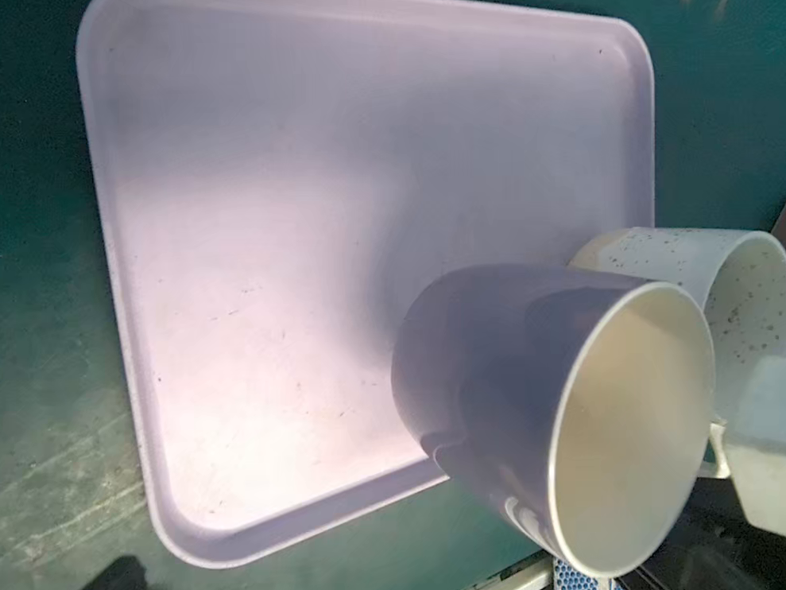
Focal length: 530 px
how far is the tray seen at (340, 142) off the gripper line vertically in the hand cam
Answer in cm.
2.7 up
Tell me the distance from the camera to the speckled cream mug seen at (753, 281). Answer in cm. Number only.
28.4
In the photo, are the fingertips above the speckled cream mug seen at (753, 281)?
no
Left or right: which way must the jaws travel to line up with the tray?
left
